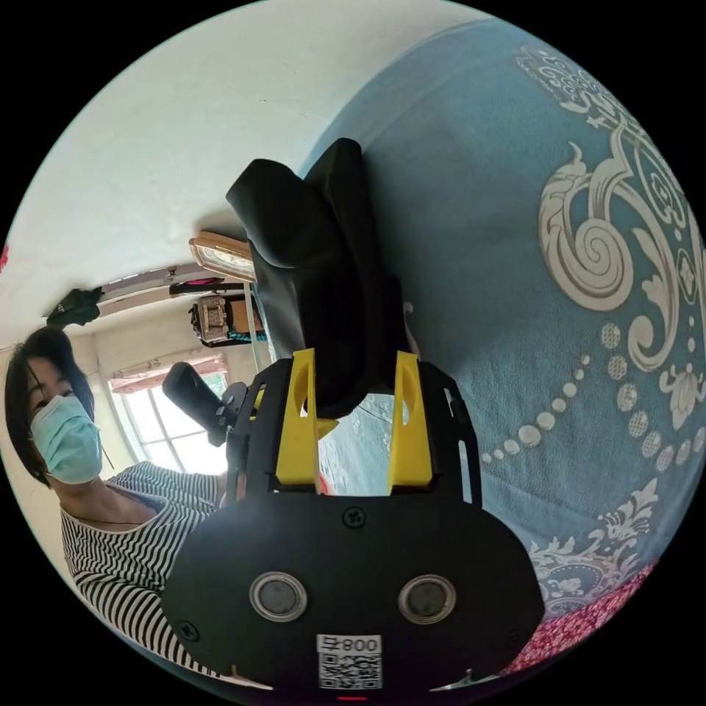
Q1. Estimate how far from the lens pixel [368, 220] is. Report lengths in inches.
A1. 8.8 in

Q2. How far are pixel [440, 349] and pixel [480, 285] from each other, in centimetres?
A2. 8.1 cm

